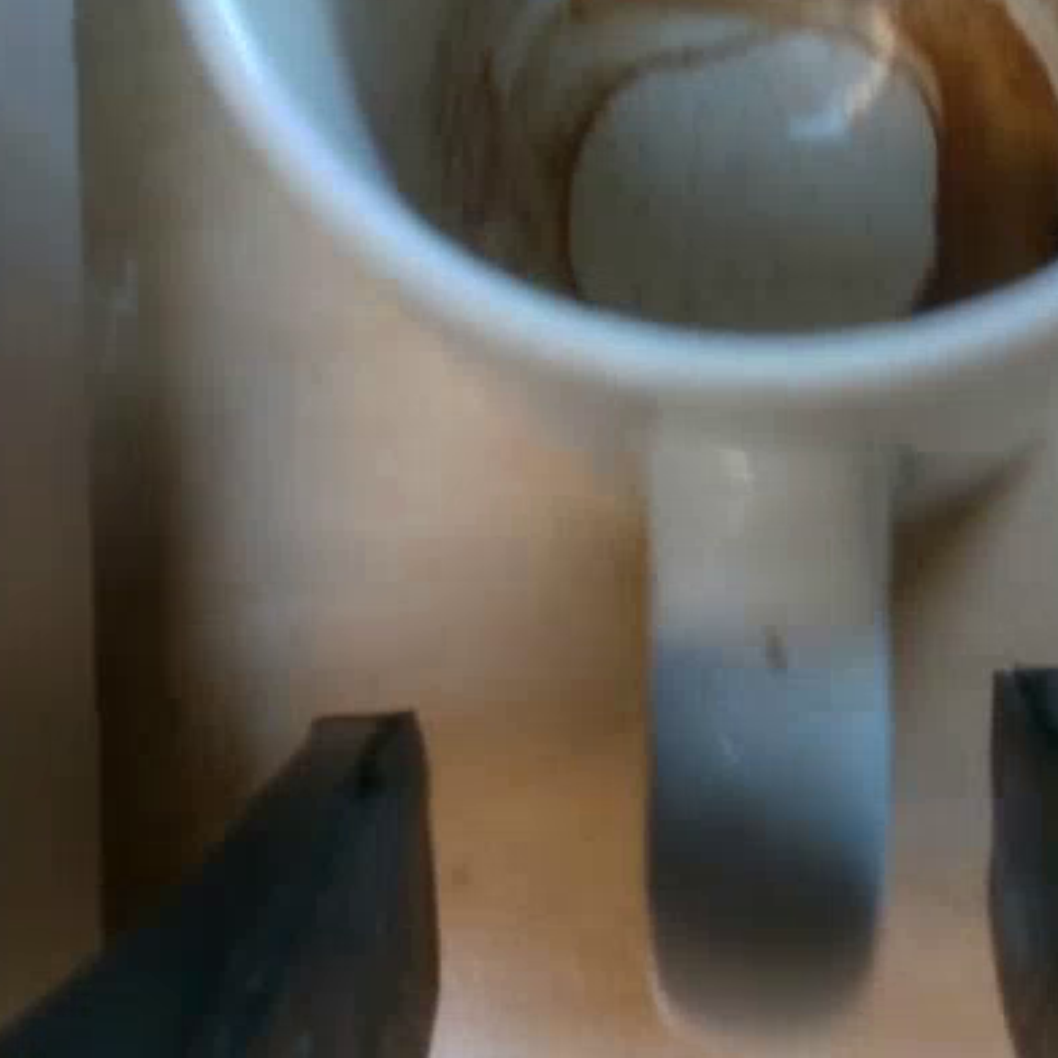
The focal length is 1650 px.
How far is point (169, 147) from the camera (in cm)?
20.3
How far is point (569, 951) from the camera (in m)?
0.185
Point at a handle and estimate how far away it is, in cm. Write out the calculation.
Position in the image: (769, 721)
Edges: (650, 730), (888, 732)
Size in pixels = sqrt((888 - 650)^2 + (732 - 730)^2) = 238 px
Actual size: about 1.6 cm
Depth = focal length * actual size / size in pixels = 1650 * 1.6 / 238 = 11.1 cm
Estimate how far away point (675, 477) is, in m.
0.113
